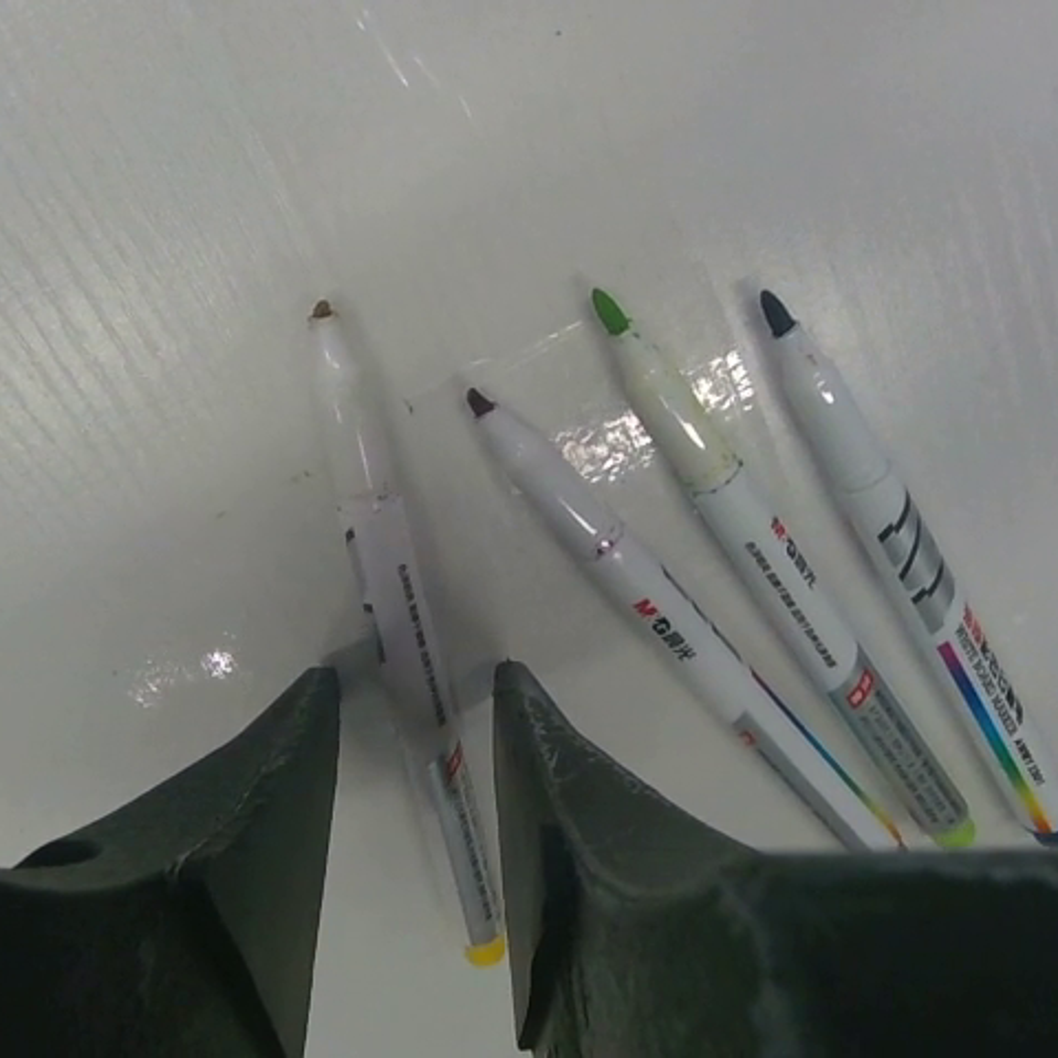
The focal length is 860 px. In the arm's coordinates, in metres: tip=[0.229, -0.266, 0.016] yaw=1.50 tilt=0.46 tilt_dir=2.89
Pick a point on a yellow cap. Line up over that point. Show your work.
Yellow cap: at (488, 953)
Where the gripper would land: (415, 680)
Offset right in the image ≈ 0.014 m
Offset up in the image ≈ -0.068 m
Image right, in the arm's axes = (cos(yaw), sin(yaw)) = (cos(1.50), sin(1.50)) = (0.071, 0.997)
Image up, in the arm's axes = (-sin(yaw), cos(yaw)) = (-0.997, 0.071)
Move = offset right · image right + offset up · image up = 0.014 · (0.071, 0.997) + (-0.068) · (-0.997, 0.071) = (0.069, 0.009) m
Goal = tip + move = (0.229, -0.266) + (0.069, 0.009) = (0.298, -0.257) m
Distance to move = √(0.069² + 0.009²) = 0.070 m
Lined up to begin with (within 0.02 m)? 0.070 ≥ 0.02, so no
